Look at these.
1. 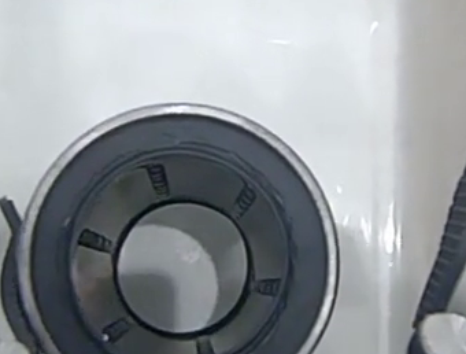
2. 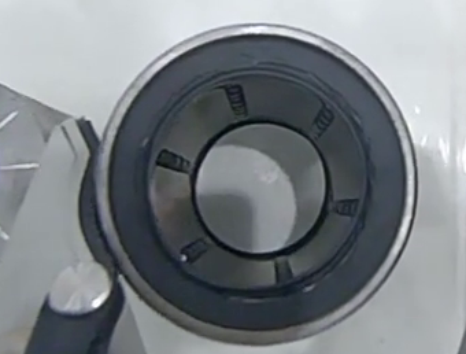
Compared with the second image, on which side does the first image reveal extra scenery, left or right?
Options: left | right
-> right
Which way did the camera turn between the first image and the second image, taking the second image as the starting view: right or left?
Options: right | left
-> right
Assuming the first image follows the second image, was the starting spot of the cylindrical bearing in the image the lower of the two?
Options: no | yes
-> no
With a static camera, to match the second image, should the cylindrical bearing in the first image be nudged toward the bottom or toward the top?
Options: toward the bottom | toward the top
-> toward the top
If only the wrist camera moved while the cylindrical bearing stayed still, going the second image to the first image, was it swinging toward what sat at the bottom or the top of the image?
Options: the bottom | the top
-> the top
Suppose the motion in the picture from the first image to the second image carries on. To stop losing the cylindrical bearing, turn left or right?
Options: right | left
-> right
